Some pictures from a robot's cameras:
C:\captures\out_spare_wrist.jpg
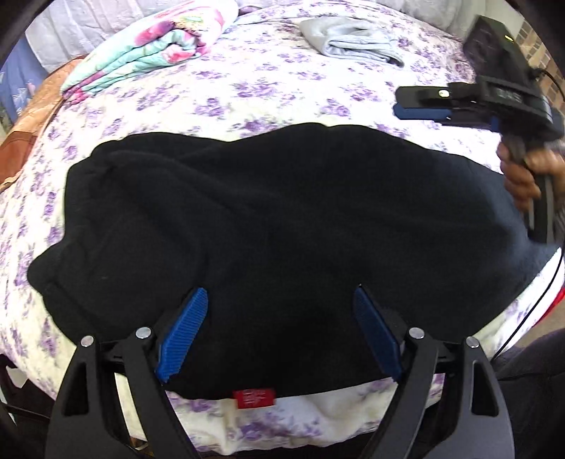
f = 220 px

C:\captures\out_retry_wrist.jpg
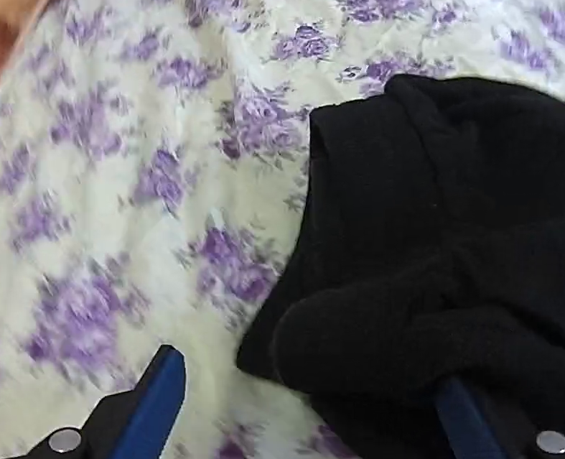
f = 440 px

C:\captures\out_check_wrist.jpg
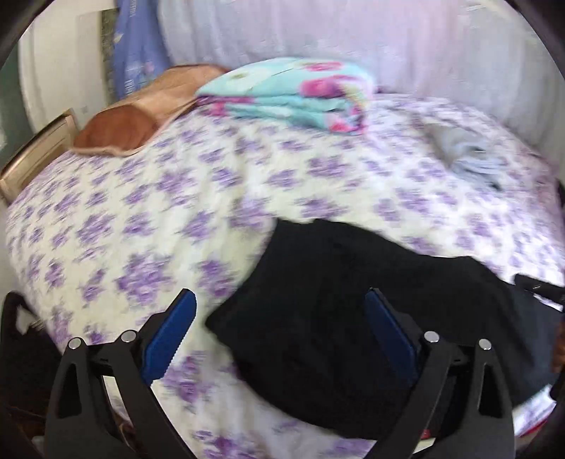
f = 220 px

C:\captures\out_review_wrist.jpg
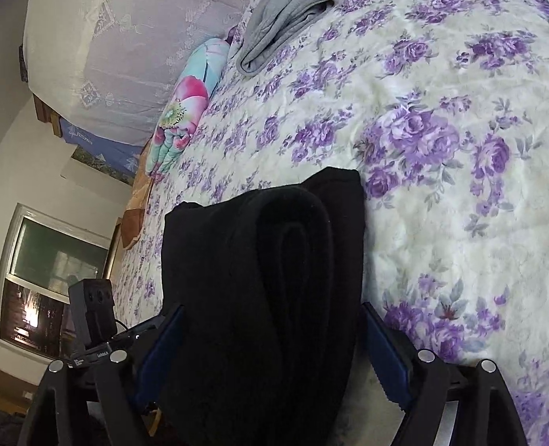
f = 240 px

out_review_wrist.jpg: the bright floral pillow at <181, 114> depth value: 56 centimetres.
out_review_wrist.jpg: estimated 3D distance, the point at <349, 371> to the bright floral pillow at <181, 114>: 65 centimetres.
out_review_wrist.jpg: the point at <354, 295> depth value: 10 centimetres.
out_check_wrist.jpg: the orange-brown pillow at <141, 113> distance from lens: 36 centimetres.
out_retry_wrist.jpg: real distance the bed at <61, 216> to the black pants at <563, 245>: 25 centimetres.
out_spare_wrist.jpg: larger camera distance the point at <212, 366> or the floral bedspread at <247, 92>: The floral bedspread at <247, 92>.
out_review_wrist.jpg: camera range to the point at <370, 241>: 11 centimetres.
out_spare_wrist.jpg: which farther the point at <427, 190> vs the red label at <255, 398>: The point at <427, 190>.
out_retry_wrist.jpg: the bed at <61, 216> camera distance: 24 centimetres.
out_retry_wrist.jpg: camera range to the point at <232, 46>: 29 centimetres.
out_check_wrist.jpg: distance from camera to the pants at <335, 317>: 15 centimetres.
